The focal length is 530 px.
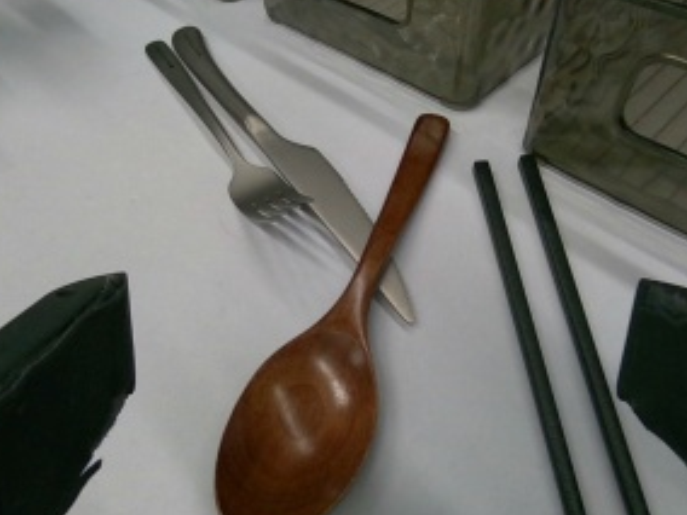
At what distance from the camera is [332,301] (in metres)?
0.189

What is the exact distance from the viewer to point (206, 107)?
0.850 feet

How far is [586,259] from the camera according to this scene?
7.53 inches

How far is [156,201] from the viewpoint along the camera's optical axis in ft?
0.745

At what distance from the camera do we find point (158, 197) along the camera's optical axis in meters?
0.228

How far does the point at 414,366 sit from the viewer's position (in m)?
0.172

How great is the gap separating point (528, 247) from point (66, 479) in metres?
0.169

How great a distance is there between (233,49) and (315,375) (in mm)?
212

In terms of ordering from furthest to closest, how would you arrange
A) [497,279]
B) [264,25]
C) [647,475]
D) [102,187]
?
[264,25] → [102,187] → [497,279] → [647,475]

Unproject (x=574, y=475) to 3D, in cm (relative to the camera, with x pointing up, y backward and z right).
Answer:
(-6.0, -14.7, 6.3)

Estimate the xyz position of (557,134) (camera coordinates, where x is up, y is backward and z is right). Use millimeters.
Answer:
(48, -206, 83)

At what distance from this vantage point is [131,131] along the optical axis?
0.848 ft

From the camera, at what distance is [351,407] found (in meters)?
0.155

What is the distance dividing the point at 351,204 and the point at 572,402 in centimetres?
10.5

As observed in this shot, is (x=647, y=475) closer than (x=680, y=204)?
Yes

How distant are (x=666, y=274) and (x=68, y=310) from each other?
7.41 inches

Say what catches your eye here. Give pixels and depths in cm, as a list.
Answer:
- spoon (306, 424): 15.1 cm

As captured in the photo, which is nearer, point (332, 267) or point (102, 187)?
point (332, 267)
